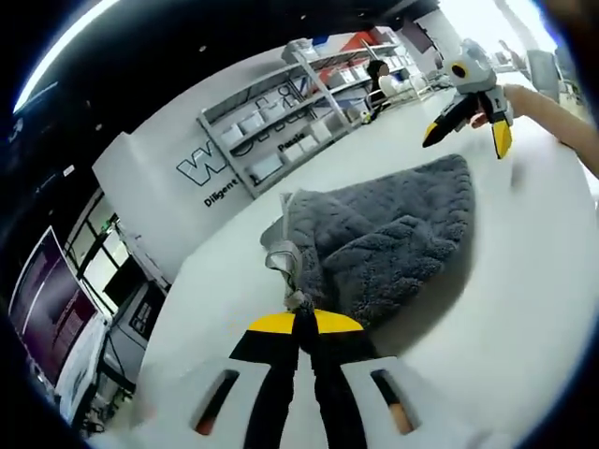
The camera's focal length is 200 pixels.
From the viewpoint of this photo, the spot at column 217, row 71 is 7.0 ft away.
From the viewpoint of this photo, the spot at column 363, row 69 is 7.9 ft away.
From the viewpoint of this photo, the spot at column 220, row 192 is 8.2 ft away.
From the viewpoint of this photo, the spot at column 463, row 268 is 0.4 ft away.
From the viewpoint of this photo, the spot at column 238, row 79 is 7.5 ft away.
